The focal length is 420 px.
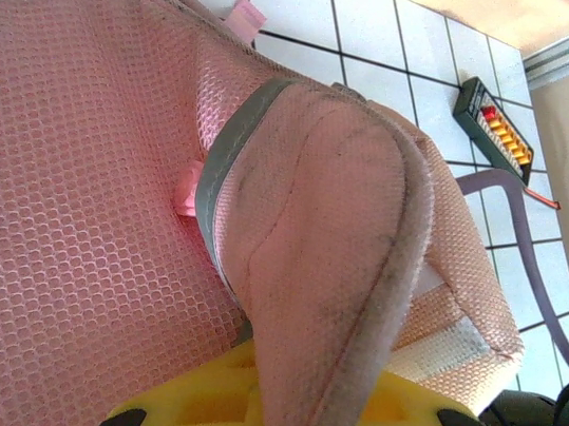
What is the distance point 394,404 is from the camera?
6.8cm

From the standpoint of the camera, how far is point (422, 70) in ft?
1.566

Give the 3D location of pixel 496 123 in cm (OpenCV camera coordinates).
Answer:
(25.9, -10.9, 50.9)

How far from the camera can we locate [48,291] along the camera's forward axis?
139mm

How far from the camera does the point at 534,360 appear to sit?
49.5cm

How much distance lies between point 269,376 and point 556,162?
73.6cm

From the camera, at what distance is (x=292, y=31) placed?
1.208 ft

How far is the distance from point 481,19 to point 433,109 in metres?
0.180

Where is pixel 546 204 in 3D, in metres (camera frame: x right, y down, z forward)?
(0.373, -0.013, 0.592)

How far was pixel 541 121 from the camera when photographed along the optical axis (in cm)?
68.1

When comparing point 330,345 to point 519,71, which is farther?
point 519,71

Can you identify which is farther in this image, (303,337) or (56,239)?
(56,239)

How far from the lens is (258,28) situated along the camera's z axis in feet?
1.114

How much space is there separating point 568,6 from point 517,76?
105 mm

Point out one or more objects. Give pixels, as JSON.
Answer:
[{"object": "padded shoulder strap", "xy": [337, 253]}]

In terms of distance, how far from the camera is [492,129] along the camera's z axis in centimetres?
50.9

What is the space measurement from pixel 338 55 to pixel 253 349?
365 mm

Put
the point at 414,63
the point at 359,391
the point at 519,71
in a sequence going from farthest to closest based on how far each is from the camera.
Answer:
the point at 519,71 → the point at 414,63 → the point at 359,391
